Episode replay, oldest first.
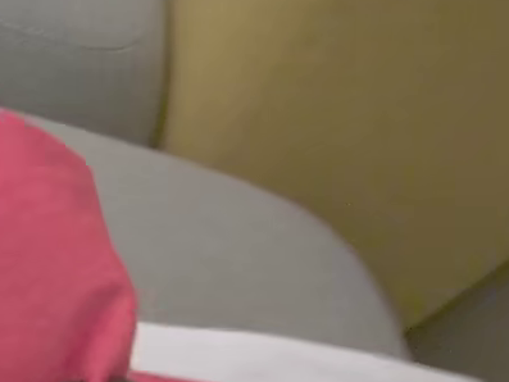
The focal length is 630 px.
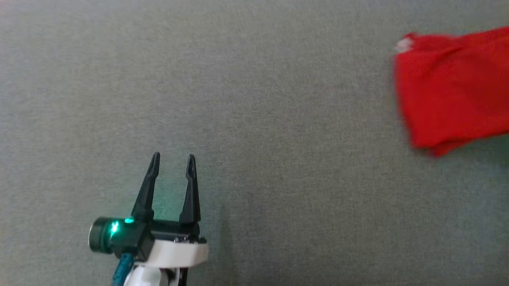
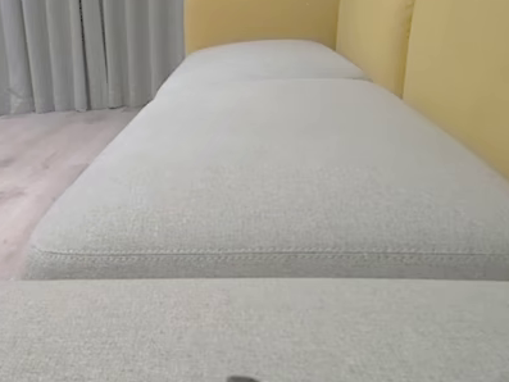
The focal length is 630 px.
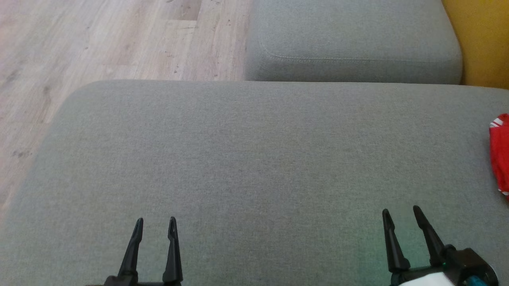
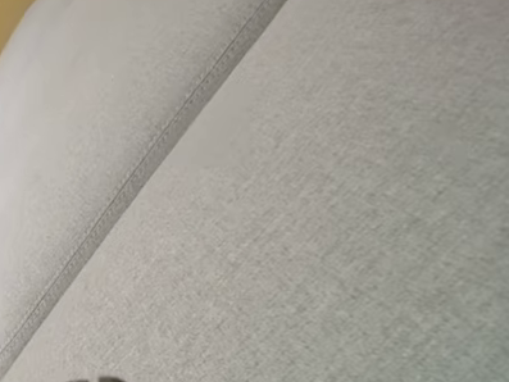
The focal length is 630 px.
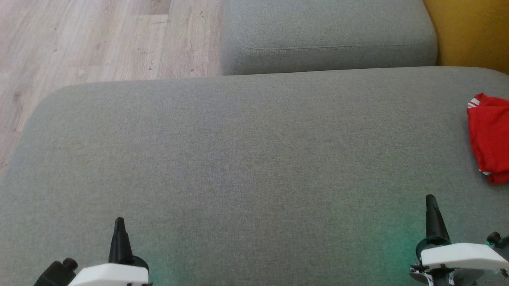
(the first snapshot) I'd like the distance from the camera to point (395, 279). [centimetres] 53.2
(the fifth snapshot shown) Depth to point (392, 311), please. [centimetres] 19.2
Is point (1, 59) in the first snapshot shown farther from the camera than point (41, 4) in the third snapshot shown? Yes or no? no
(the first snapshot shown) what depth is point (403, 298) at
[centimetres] 54.8
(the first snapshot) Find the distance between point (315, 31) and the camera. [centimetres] 41.9
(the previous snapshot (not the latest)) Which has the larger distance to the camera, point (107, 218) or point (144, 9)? point (144, 9)
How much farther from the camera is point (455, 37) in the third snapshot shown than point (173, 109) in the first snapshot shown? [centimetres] 73.2
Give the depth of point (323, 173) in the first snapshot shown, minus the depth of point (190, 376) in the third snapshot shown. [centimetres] 15.6
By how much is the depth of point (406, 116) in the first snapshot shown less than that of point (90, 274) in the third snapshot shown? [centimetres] 18.1
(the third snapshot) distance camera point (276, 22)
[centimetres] 280.6
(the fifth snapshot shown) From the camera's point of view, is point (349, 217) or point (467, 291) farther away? point (349, 217)
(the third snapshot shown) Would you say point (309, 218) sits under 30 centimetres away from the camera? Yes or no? no
